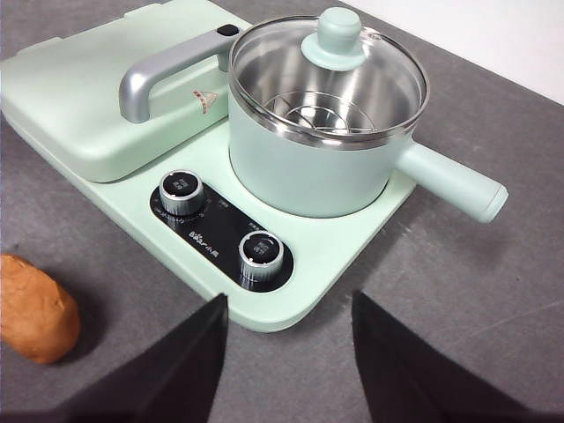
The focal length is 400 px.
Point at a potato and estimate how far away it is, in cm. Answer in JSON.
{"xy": [40, 312], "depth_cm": 26.9}
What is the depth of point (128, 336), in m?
0.311
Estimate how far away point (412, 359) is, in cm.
8.1
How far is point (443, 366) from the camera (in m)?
0.079
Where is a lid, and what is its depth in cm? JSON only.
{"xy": [331, 66], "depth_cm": 28.8}
